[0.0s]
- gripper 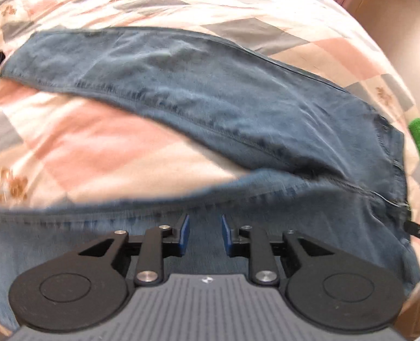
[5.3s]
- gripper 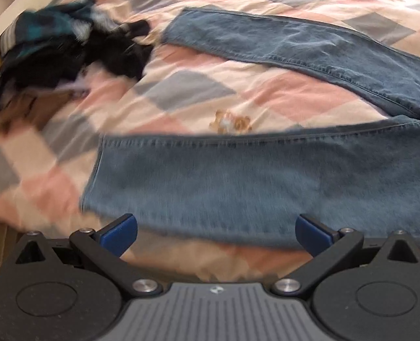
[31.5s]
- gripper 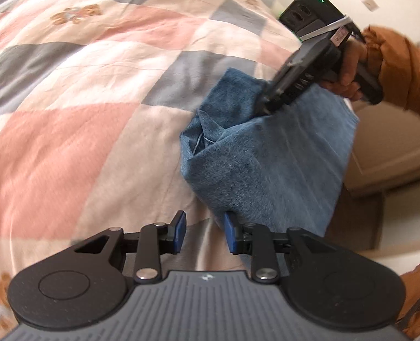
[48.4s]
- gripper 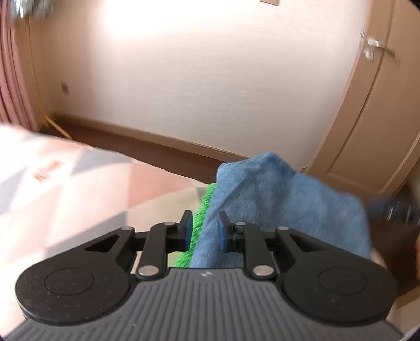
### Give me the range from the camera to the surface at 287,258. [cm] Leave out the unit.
7.1

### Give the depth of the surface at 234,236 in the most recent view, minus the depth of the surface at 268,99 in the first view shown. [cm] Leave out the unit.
-15.7

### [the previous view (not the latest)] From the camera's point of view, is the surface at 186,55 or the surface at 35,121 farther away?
surface at 186,55

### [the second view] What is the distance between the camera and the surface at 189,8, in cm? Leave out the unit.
57.6

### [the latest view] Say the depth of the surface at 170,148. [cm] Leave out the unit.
134.2

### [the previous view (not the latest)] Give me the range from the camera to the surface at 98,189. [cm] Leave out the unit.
15.3

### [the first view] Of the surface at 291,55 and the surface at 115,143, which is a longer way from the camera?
surface at 291,55

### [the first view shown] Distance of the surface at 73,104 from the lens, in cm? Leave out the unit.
21.7

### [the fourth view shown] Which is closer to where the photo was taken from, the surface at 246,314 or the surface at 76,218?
surface at 246,314

